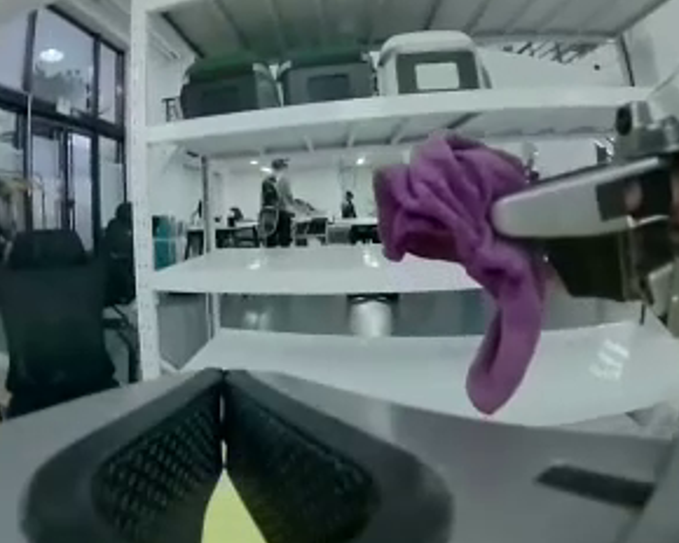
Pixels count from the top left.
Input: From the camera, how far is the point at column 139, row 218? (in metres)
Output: 0.86 m.
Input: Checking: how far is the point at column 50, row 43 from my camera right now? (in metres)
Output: 3.40 m.
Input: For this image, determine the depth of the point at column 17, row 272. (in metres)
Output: 1.09 m.
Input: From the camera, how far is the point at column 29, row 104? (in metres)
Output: 3.13 m.
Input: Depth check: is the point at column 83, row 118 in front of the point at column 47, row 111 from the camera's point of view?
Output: No.
